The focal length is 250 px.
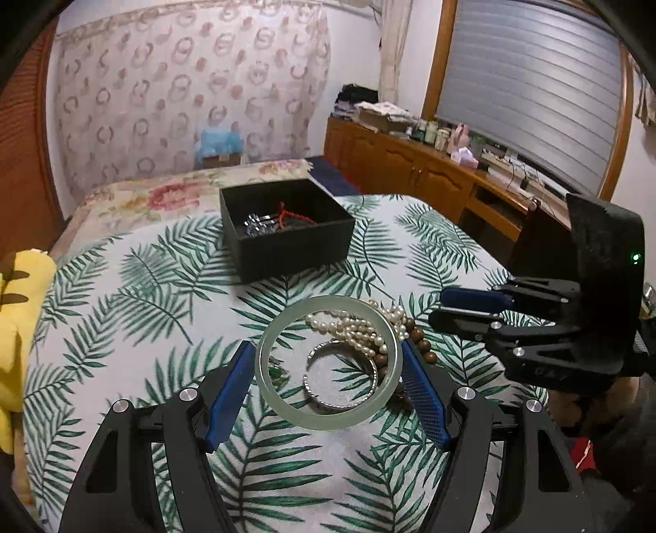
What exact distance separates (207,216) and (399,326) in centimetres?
29.7

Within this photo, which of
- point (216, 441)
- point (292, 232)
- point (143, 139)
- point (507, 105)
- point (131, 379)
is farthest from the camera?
point (143, 139)

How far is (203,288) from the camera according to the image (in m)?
0.24

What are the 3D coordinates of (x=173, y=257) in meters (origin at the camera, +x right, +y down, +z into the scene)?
(-0.185, -0.026, 0.262)

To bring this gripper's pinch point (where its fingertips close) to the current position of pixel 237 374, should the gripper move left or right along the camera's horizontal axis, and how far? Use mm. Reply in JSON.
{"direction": "left", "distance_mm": 36}

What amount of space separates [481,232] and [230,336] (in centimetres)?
148.6

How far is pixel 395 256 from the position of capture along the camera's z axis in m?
0.33

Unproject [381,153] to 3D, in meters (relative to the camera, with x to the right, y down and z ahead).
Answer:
(0.379, -0.887, 1.607)

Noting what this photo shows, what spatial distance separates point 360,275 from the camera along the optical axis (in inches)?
11.31

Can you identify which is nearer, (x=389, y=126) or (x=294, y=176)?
(x=294, y=176)

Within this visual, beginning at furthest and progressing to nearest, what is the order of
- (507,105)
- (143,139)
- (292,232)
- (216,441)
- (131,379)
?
(143,139) → (507,105) → (292,232) → (131,379) → (216,441)

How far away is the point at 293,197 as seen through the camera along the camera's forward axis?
1.121ft

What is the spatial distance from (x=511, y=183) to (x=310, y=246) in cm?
154.8

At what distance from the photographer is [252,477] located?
0.12 meters

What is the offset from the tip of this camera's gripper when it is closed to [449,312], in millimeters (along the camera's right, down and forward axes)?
(84, -12, 27)

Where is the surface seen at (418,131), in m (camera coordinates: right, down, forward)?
(0.681, -1.109, 1.580)

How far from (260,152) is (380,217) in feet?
6.28

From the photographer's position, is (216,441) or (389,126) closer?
(216,441)

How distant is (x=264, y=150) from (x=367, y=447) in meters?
2.22

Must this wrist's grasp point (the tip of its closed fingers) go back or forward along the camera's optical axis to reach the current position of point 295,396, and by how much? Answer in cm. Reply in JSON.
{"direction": "forward", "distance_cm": 4.3}

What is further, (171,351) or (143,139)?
(143,139)

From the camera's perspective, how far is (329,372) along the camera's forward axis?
194 mm

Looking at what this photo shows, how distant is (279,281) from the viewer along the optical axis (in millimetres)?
260

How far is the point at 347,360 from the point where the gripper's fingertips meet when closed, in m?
0.08

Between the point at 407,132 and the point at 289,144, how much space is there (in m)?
1.02

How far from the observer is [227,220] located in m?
0.25

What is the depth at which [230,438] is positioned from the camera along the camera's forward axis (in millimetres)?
140
